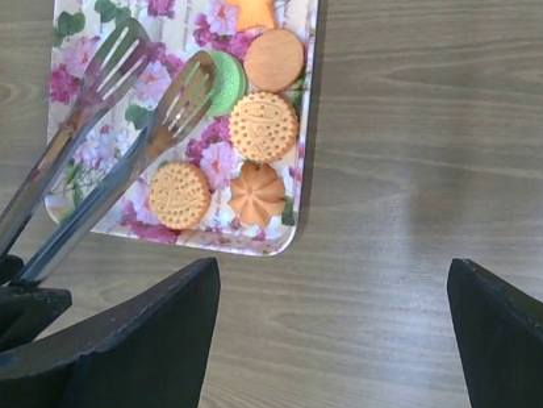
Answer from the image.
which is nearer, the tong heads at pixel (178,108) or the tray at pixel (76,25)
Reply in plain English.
The tong heads is nearer the lens.
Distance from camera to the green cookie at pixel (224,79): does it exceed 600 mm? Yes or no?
No.
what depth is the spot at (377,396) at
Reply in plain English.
About 333 mm.
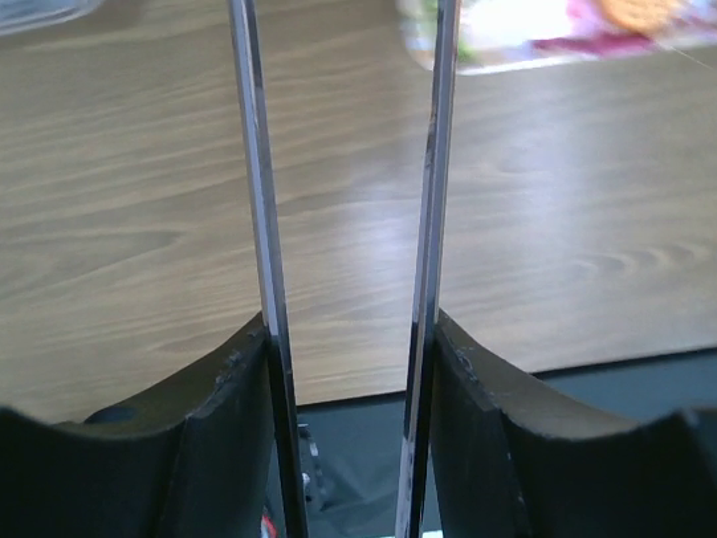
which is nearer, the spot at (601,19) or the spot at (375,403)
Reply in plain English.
The spot at (601,19) is nearer the lens.
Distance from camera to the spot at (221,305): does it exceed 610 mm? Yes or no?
No.
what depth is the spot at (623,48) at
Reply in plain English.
About 256 mm.
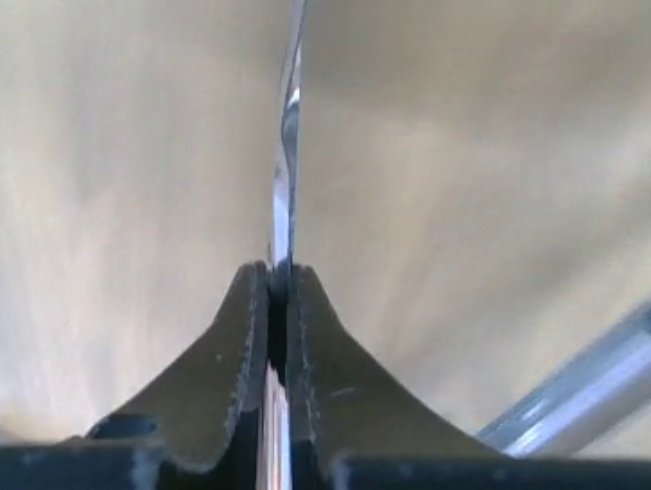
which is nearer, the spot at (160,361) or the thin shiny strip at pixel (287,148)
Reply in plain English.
The thin shiny strip at pixel (287,148) is nearer the lens.
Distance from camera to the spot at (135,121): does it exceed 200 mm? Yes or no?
Yes.
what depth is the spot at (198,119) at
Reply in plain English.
About 229 mm.
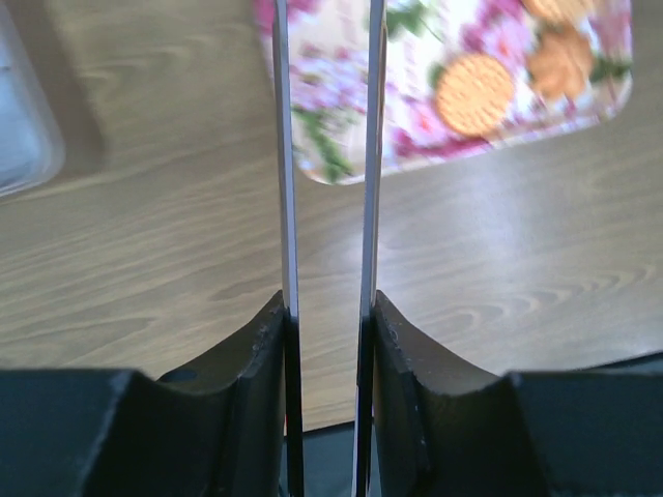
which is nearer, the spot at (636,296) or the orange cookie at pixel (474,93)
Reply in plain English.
The orange cookie at pixel (474,93) is nearer the lens.
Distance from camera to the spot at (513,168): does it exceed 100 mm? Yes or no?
Yes.
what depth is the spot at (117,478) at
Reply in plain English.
About 38 mm.
